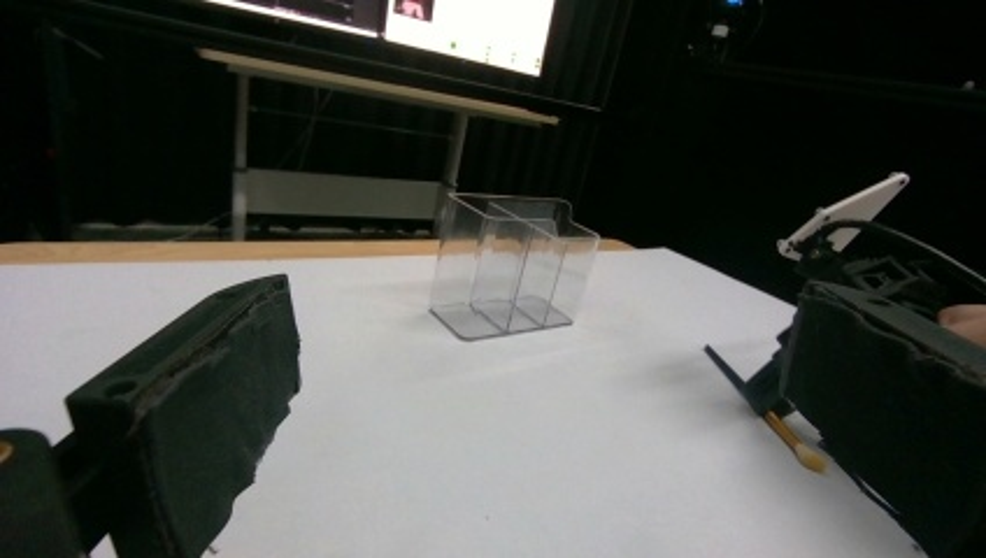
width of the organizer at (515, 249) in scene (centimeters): 13
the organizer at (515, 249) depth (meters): 0.38
